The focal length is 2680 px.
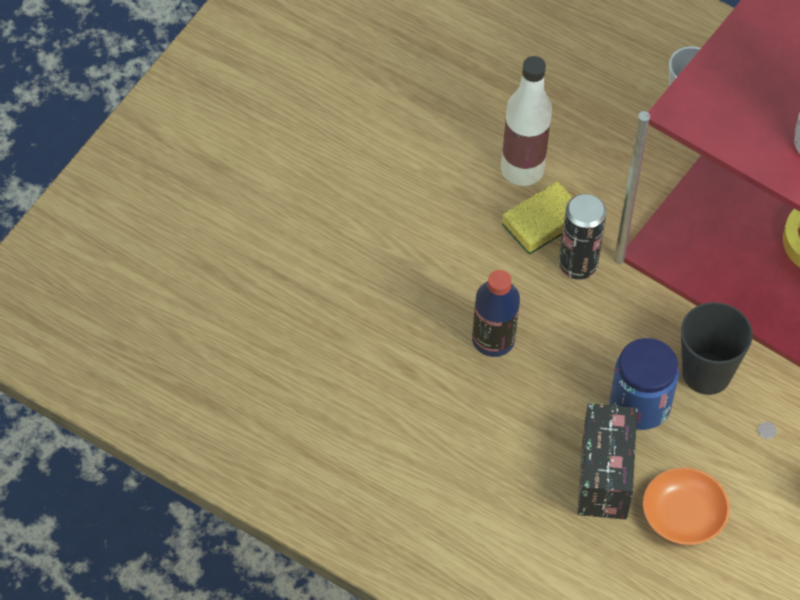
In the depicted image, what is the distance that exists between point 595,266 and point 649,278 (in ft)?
0.254

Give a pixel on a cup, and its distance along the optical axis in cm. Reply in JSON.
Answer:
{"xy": [713, 346], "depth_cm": 349.9}

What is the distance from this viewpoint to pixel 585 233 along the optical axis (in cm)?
347.3

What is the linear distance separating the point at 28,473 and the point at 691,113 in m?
1.577

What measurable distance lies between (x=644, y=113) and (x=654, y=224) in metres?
0.320

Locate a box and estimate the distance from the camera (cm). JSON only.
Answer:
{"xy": [607, 461], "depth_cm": 333.8}

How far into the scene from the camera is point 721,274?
3568 mm

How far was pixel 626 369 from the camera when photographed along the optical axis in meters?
3.374

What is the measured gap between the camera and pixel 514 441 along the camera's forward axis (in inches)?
135.32

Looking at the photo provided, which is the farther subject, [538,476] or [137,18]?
[137,18]

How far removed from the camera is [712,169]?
144.09 inches

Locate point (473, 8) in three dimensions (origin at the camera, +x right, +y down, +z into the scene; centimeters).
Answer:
(10.5, -41.5, 381.4)

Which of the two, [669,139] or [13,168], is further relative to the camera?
[13,168]

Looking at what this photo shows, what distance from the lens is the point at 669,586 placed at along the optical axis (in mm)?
3332

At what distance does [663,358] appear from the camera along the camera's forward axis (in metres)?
3.384

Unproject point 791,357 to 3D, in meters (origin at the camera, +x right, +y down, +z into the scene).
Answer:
(0.512, 0.075, 3.503)

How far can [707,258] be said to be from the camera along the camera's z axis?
11.750 feet

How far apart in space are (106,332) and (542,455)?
1.949ft

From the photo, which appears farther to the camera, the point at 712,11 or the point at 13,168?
the point at 13,168
